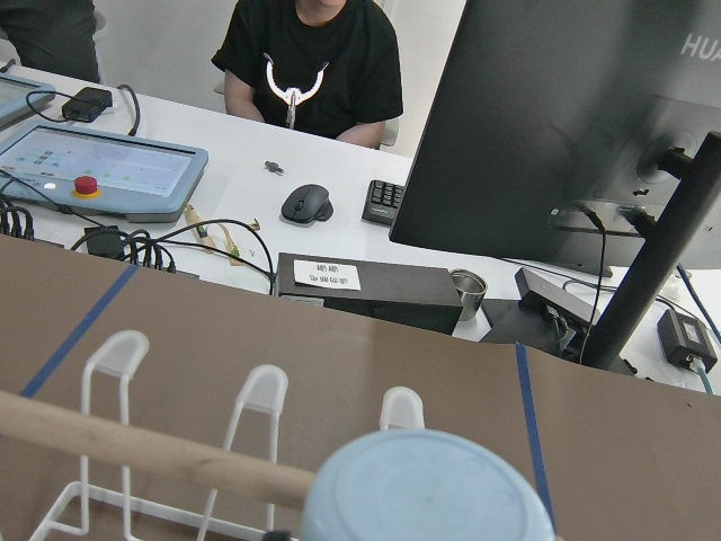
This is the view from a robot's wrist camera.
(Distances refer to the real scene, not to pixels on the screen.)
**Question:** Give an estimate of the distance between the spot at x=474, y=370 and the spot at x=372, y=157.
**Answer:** About 28 in.

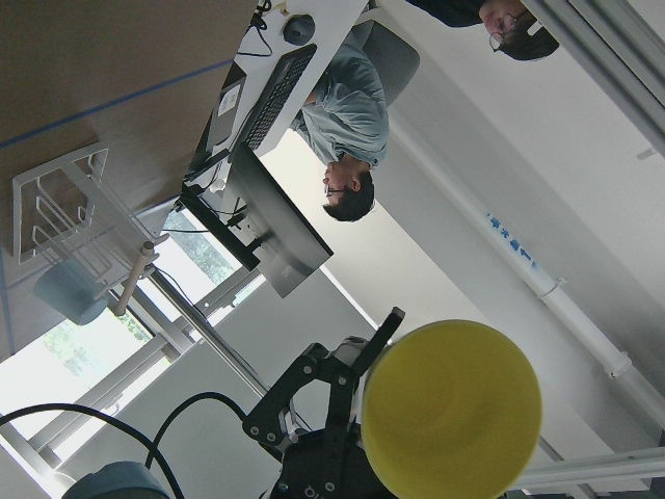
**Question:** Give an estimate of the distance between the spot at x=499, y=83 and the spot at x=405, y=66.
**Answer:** About 29 in.

